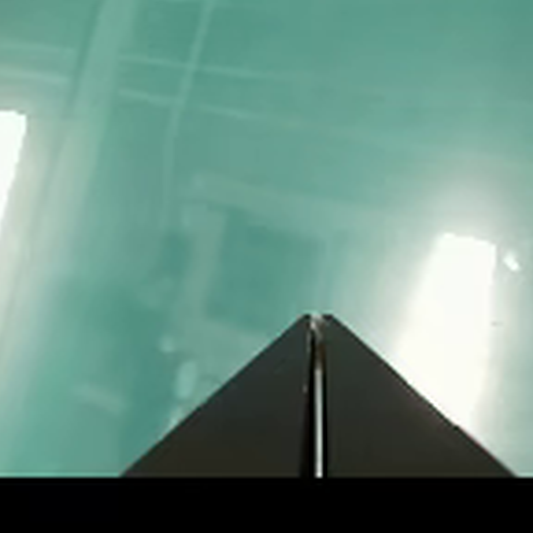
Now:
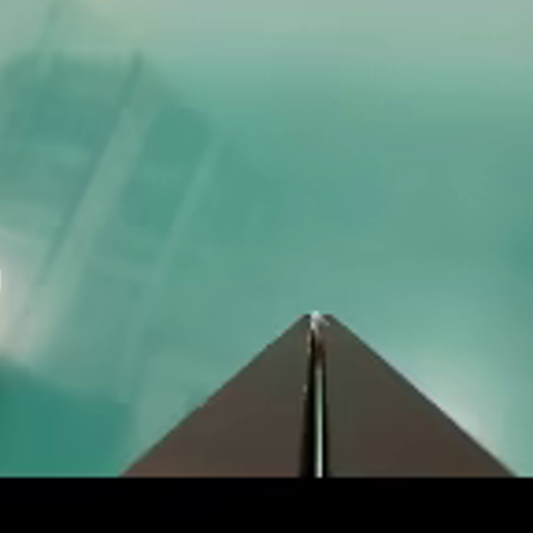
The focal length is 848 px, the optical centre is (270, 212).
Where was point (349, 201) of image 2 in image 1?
out of view
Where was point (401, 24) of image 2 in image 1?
out of view
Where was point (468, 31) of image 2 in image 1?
out of view
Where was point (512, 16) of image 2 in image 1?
out of view
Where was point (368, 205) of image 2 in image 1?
out of view
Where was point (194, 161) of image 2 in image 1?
out of view
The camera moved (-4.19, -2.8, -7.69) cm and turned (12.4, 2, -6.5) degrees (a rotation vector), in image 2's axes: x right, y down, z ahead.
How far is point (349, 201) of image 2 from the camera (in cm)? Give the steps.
Same point in image 1: out of view, so can't triangulate
Depth ≈ 56.3 cm
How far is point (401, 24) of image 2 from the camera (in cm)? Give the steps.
Same point in image 1: out of view, so can't triangulate
Depth ≈ 60.0 cm
